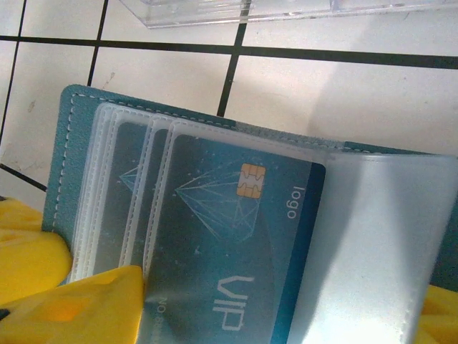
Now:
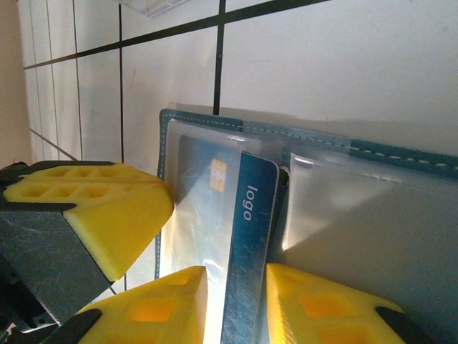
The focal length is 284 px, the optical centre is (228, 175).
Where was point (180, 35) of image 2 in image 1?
[184, 52]
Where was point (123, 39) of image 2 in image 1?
[102, 38]
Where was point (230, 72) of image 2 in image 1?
[238, 96]
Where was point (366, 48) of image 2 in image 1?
[367, 101]
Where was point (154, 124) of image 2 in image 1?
hidden
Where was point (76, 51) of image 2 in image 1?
[20, 34]
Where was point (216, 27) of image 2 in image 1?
[229, 55]
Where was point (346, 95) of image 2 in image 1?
[348, 132]
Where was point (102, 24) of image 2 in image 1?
[73, 17]
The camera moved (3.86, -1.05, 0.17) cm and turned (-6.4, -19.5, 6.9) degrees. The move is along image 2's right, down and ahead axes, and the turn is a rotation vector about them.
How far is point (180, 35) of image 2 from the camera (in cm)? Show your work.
Match in image 1: (184, 52)
Lens distortion: small
Corrected for the turn = (184, 52) rotated by (6.4, 19.5, -6.9) degrees = (264, 13)
Shift in x = 264 - 180 = 84 px
Pixels from centre = 264 - 228 = 36 px
Depth = (focal length * move right - pixels from centre * move ahead) / shift = (284 * 3.86 - 36 * 0.17) / 84 = (1096.24 - 6.12) / 84 = 1090.12 / 84 = 13.0 cm
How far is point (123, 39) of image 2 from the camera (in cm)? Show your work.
Match in image 1: (102, 38)
Lens distortion: small
Corrected for the turn = (102, 38) rotated by (6.4, 19.5, -6.9) degrees = (186, 22)
Shift in x = 186 - 123 = 63 px
Pixels from centre = 186 - 228 = -42 px
Depth = (focal length * move right - pixels from centre * move ahead) / shift = (284 * 3.86 - (-42) * 0.17) / 63 = (1096.24 - (-7.14)) / 63 = 1103.38 / 63 = 17.5 cm
